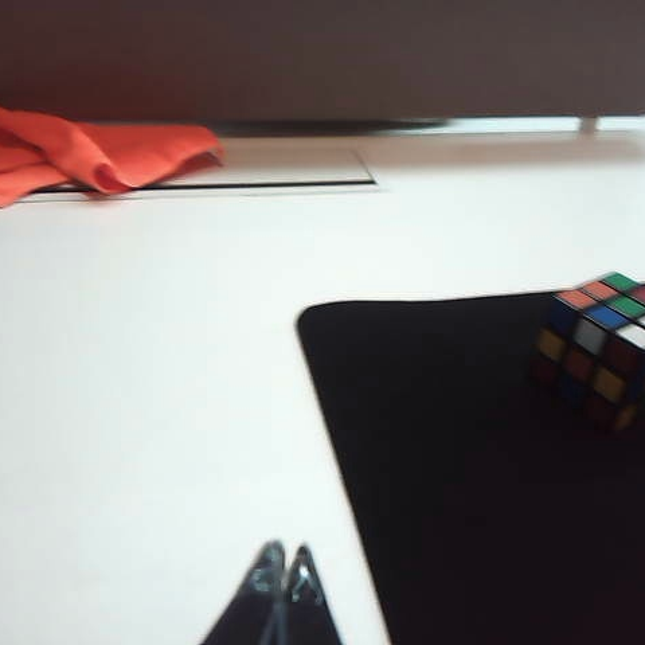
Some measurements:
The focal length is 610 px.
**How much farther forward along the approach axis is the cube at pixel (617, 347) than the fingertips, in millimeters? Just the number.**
200

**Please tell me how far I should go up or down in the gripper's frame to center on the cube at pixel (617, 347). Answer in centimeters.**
down 8.0

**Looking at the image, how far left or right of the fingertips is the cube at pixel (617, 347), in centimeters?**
right 14.3

